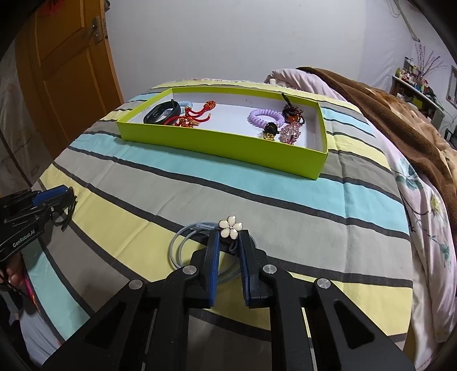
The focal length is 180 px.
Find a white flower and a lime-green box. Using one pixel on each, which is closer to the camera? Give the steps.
White flower: pixel (230, 228), depth ≈ 12.2 cm
Lime-green box: pixel (297, 160), depth ≈ 15.3 cm
Compare the depths: 12.2 < 15.3
Closer: white flower
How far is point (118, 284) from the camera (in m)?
0.101
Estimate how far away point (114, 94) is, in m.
0.765
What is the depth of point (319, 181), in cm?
16.0
